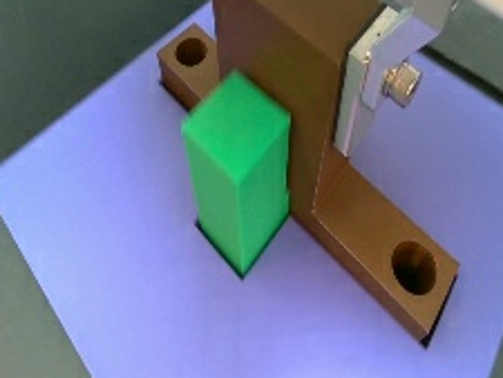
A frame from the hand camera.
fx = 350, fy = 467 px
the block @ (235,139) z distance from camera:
12.7 centimeters
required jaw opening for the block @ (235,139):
3.8 centimeters
